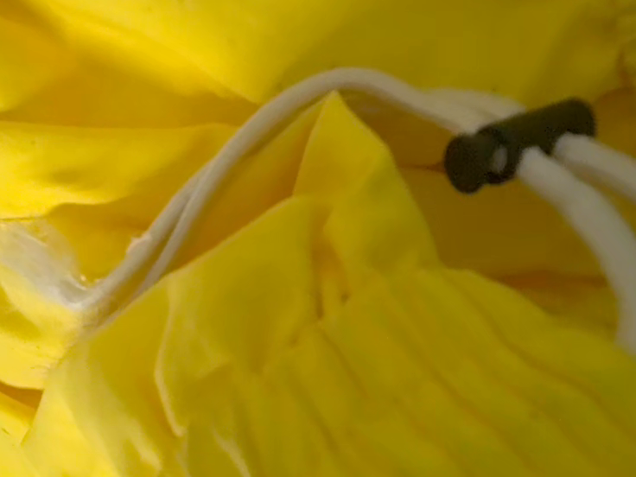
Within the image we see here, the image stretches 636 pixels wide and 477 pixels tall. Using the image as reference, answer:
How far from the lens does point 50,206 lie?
0.17 metres

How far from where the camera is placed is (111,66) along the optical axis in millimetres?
173

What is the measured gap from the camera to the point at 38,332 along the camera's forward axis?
18.7cm

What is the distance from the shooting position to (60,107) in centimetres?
17.4

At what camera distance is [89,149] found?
165 mm
